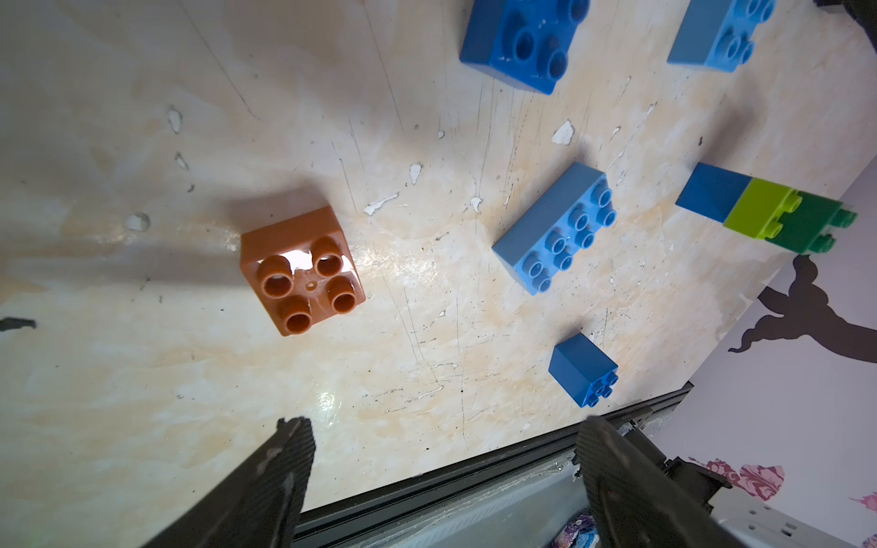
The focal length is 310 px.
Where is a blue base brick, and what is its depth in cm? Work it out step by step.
Position in the image: (558, 225)
Endpoints: (512, 275), (606, 180)
Size in the image = sqrt((606 - 512)**2 + (275 - 180)**2) = 134 px
Physical size ~ 6.4 cm
Depth = focal length * physical size / size in the image = 310 * 6.4 / 134 = 14.8 cm
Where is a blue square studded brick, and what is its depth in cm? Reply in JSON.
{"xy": [519, 35], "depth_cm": 9.2}
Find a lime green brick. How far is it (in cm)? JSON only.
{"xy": [768, 198], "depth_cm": 18.4}
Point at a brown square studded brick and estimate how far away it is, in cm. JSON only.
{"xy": [297, 261], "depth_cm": 9.7}
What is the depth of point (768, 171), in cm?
30.1
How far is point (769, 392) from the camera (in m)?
0.587
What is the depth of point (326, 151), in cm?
10.4
